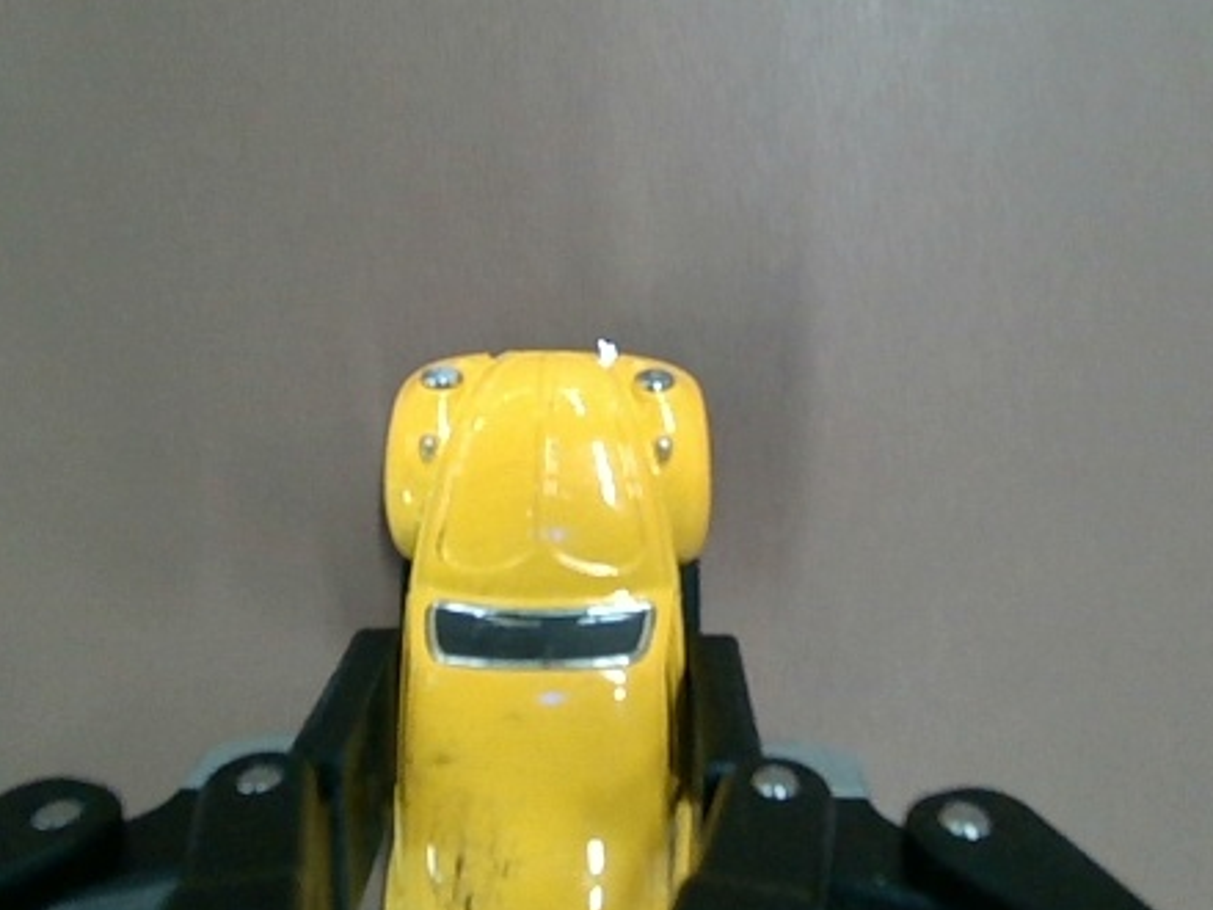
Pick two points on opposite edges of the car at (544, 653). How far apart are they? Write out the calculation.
Actual size ≈ 3.7 cm
Opposite edges: (401, 653), (685, 653)
Apparent size = 685 - 401 = 284 px
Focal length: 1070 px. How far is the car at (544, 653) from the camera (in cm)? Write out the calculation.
Distance from the camera = focal length * actual size / apparent size = 1070 * 3.7 / 284 = 13.9 cm
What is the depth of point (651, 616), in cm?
13.8
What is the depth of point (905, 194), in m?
0.174
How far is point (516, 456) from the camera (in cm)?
14.2
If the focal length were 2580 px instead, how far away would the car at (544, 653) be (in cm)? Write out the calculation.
Distance from the camera = focal length * actual size / apparent size = 2580 * 3.7 / 284 = 33.6 cm
